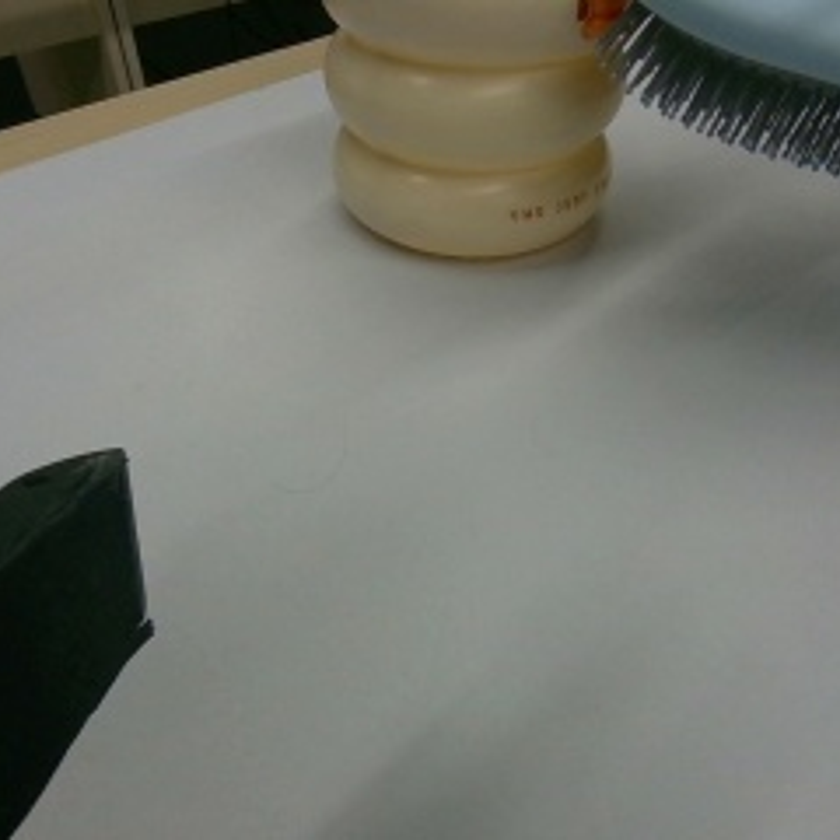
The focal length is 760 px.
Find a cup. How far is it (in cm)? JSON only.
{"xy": [470, 148], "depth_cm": 23.7}
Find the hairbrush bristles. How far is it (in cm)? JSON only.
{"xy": [803, 120], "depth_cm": 21.0}
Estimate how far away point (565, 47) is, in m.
0.22
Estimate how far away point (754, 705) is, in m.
0.16
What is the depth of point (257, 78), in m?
0.44
